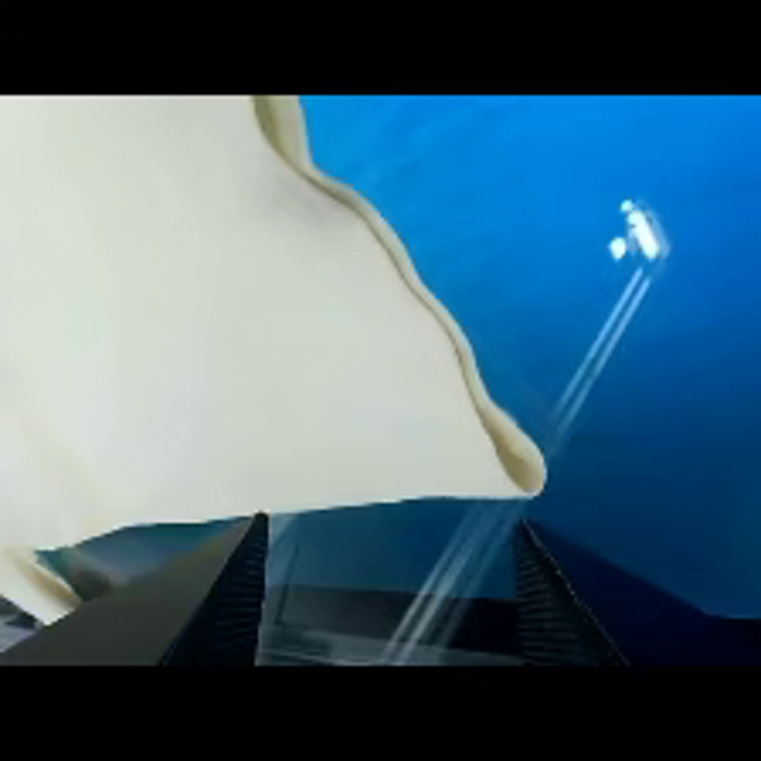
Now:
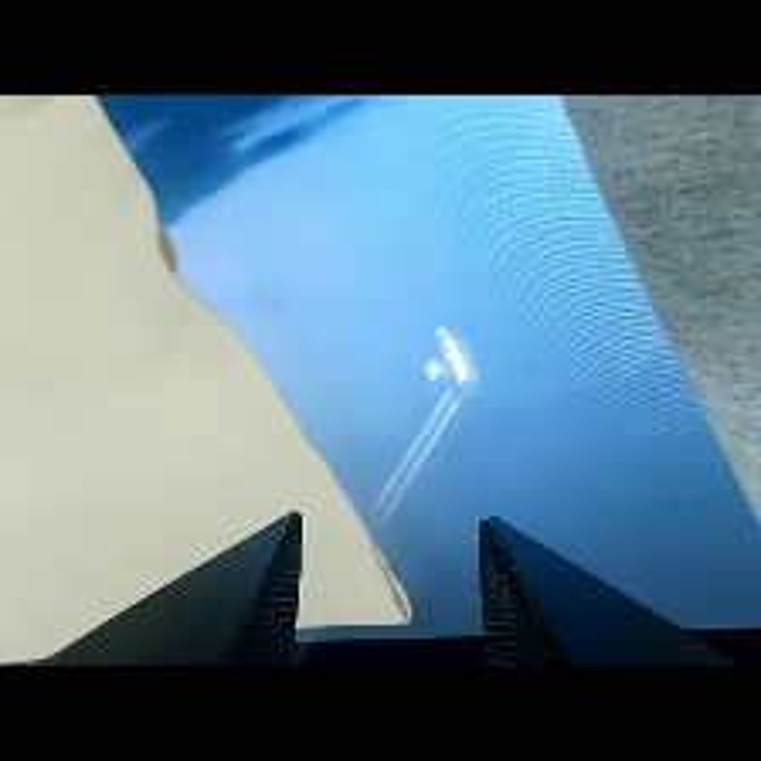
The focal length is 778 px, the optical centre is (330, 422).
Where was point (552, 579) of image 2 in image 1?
on the gripper
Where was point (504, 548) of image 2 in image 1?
on the gripper
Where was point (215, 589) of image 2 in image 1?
on the gripper
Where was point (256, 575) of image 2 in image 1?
on the gripper
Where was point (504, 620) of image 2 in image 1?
on the gripper
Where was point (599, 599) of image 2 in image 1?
on the gripper
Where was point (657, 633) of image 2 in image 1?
on the gripper
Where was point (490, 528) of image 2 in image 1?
on the gripper
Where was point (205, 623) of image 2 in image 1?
on the gripper
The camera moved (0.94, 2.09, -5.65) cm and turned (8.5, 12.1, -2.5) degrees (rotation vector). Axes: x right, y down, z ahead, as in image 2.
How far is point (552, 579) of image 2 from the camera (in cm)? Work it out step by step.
Match in image 1: it moves with the camera, so can't triangulate
Depth by eye ≈ 12.7 cm
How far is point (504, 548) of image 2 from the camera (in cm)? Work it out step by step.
Match in image 1: it moves with the camera, so can't triangulate
Depth by eye ≈ 14.3 cm
